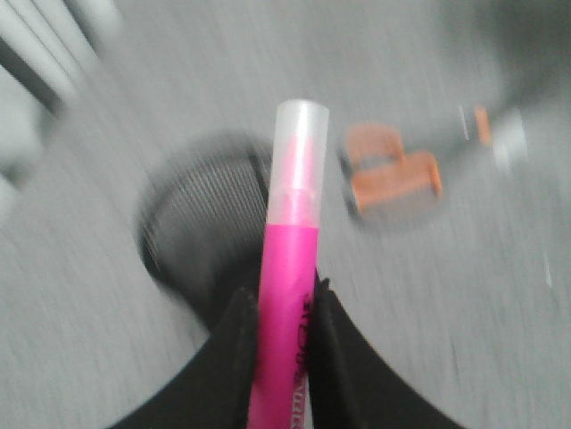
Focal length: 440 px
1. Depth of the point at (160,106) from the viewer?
Depth: 0.442 m.
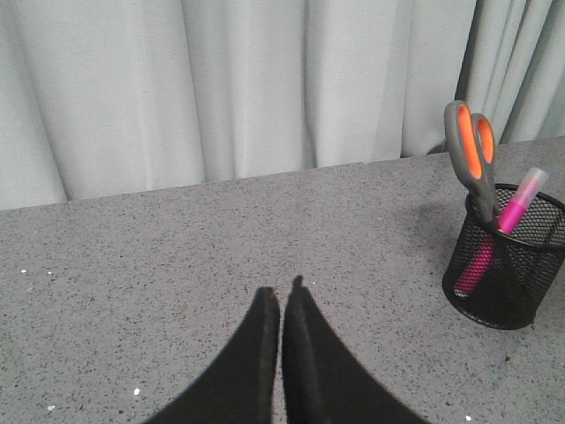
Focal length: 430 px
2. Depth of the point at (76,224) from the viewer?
Depth: 0.463 m.
